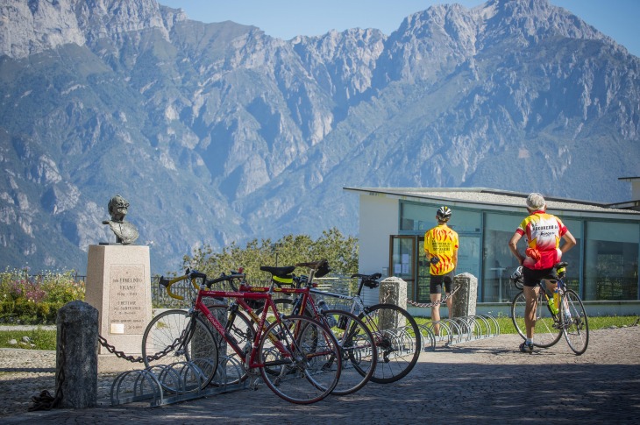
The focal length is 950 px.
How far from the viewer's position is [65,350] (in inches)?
315

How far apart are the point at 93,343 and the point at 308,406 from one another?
1905 mm

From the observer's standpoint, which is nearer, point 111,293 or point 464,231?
point 111,293

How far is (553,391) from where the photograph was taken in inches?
331

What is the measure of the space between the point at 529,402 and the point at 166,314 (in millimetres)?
3846

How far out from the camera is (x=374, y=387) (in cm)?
902

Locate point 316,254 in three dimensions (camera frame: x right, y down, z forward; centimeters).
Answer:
(-19, 267, 6034)

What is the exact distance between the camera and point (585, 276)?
1073 inches

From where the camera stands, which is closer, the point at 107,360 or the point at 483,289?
the point at 107,360

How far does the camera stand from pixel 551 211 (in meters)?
27.0

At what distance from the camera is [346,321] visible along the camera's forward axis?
8.59 metres

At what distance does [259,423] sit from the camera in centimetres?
725

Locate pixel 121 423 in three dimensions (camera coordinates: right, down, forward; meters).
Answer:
(-1.53, 1.63, 7.32)

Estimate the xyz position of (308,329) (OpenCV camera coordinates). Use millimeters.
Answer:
(-106, 1041, 8484)

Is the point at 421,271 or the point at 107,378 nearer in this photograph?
the point at 107,378

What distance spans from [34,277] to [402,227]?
513 inches

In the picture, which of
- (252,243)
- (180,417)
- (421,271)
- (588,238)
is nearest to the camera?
(180,417)

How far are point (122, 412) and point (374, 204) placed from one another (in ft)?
94.6

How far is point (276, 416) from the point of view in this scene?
759 cm

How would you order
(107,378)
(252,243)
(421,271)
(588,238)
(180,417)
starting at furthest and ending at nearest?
(252,243) > (421,271) > (588,238) > (107,378) > (180,417)

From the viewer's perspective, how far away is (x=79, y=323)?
8023mm

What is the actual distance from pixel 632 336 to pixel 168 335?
23.0 feet

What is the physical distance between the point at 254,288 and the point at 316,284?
583 mm
